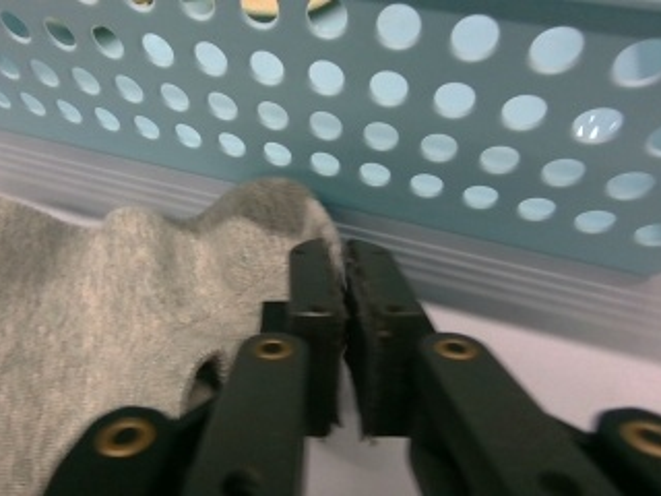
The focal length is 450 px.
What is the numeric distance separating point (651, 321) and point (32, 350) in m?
0.160

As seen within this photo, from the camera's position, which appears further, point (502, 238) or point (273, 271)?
point (502, 238)

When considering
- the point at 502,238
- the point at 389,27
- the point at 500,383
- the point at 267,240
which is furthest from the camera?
the point at 502,238

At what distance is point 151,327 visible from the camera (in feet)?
0.312

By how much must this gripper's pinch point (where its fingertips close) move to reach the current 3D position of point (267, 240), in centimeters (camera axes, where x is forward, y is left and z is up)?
(0.2, 1.6, 0.8)

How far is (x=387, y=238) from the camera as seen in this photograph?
147 millimetres

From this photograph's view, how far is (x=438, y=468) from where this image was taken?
0.063 meters

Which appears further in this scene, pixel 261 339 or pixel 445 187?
pixel 445 187

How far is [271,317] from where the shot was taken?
8.2 cm

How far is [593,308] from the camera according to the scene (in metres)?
0.135

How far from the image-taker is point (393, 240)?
0.146m

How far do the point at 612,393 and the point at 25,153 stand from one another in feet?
0.686

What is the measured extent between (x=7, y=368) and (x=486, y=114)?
0.118 metres

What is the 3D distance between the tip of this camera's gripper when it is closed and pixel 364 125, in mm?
39

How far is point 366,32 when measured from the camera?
0.094 m

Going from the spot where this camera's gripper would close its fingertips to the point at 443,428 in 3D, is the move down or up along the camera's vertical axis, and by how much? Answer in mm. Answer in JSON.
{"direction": "down", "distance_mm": 17}

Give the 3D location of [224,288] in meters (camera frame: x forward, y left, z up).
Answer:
(0.106, 0.026, -0.010)

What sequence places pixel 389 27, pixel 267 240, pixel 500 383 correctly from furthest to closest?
1. pixel 267 240
2. pixel 389 27
3. pixel 500 383

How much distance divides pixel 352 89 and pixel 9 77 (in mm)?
115

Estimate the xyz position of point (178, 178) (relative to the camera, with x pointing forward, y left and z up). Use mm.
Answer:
(158, 55, 25)

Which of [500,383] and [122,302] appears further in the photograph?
[122,302]

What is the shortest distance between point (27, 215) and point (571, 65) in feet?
0.411

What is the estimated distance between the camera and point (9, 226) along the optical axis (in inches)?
3.99

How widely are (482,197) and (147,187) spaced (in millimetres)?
111

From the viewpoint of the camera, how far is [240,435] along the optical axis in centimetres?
5.3

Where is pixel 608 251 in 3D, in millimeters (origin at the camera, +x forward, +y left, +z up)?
(132, -78, -1)

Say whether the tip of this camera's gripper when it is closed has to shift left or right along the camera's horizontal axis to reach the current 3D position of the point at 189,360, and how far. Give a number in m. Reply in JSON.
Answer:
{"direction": "left", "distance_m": 0.029}
